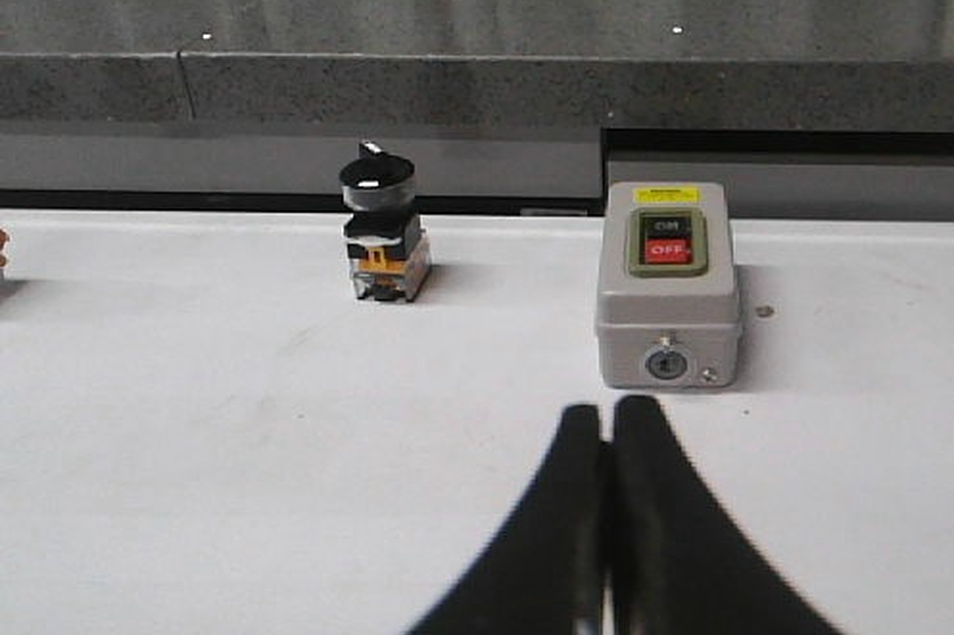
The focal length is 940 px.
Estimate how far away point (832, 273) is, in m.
0.470
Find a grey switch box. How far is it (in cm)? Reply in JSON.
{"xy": [667, 282], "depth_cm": 37.7}
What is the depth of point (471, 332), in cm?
43.3
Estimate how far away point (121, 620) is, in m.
0.302
